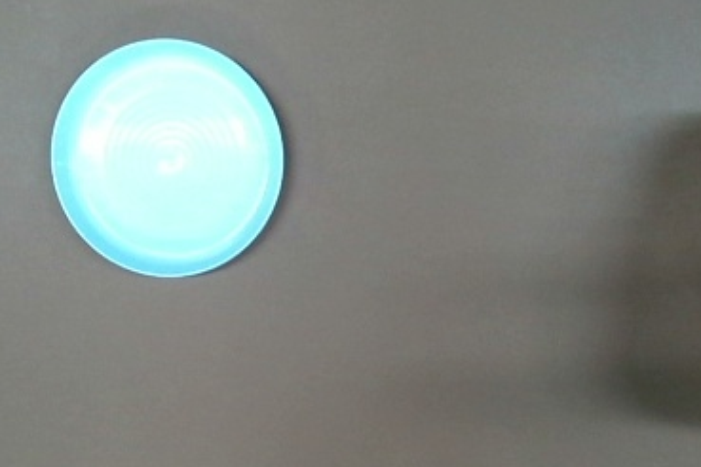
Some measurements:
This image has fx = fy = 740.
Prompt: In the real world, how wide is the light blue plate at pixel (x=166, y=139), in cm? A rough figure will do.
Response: About 18 centimetres across.

